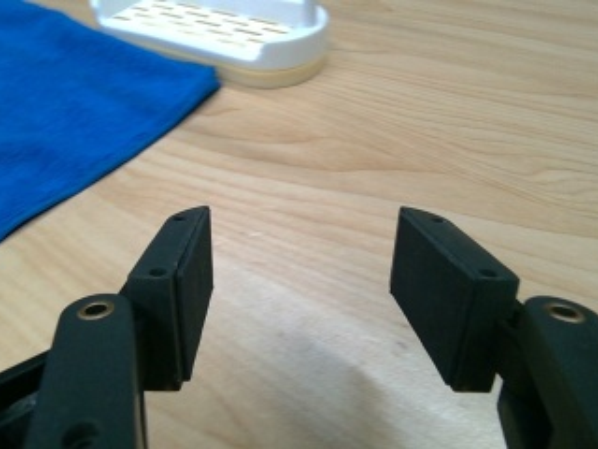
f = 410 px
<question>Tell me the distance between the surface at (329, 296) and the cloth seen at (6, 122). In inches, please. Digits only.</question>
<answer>8</answer>
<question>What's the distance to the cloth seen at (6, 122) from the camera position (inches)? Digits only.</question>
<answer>8</answer>
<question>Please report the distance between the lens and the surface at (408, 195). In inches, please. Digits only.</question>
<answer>7</answer>
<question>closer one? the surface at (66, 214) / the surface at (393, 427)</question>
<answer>surface at (393, 427)</answer>
